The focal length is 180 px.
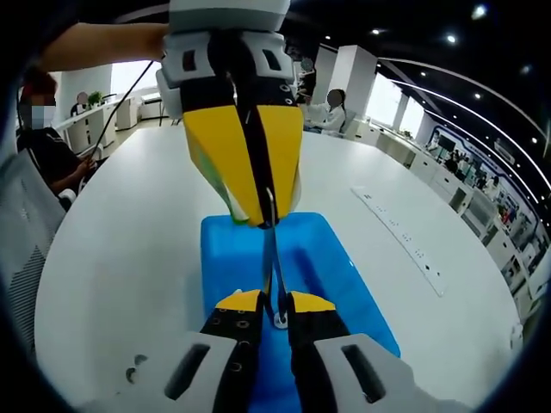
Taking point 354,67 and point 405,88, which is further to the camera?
point 405,88

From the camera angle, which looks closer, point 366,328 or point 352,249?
point 366,328

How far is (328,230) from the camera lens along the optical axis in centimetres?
17.4

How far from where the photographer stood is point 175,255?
0.170m

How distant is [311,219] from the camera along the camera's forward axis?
188 millimetres

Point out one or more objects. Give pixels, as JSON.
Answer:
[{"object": "thin metal tweezers", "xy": [271, 249]}]

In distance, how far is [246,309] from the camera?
0.079 metres

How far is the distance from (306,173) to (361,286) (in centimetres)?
29.4

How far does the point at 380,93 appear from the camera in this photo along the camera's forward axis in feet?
11.617

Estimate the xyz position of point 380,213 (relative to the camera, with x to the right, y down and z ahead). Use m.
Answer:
(0.207, 0.007, 0.323)

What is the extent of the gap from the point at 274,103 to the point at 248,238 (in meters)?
0.133

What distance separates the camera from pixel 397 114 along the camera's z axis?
13.084ft

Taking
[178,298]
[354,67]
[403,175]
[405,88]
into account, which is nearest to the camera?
[178,298]

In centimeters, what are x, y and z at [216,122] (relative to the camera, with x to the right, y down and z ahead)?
(-2.3, -3.3, 6.0)

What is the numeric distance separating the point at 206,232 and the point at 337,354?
0.132 meters

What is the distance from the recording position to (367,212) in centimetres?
31.6

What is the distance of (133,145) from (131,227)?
0.349m

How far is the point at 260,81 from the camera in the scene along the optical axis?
7.1 cm
